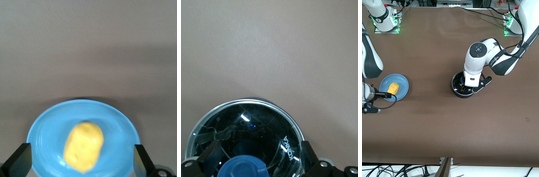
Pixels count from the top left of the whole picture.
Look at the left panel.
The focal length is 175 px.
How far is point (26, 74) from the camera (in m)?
0.273
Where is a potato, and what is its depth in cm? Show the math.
Pixel: (83, 147)
Endpoints: (75, 169), (91, 123)
Size in pixels = √((91 - 75)² + (169 - 123)²) = 49 px
True size ≈ 8.0 cm
Depth = focal length × true size / size in pixels = 175 × 8.0 / 49 = 28.6 cm
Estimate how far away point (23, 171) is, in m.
0.133
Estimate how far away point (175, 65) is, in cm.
27.2
